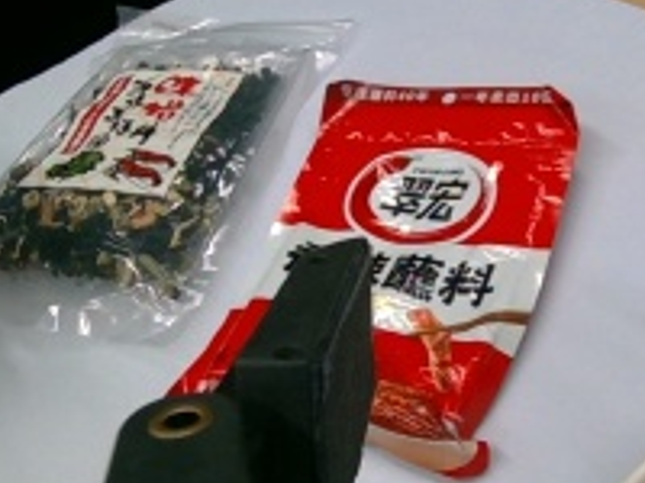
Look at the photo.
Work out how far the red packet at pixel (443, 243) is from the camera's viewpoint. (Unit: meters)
0.350 m
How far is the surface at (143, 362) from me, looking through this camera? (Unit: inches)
14.7 in
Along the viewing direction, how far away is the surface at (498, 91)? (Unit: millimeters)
384 mm
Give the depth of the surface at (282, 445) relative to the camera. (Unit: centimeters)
7.3 cm
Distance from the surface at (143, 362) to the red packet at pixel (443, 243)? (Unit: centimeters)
16.1 cm
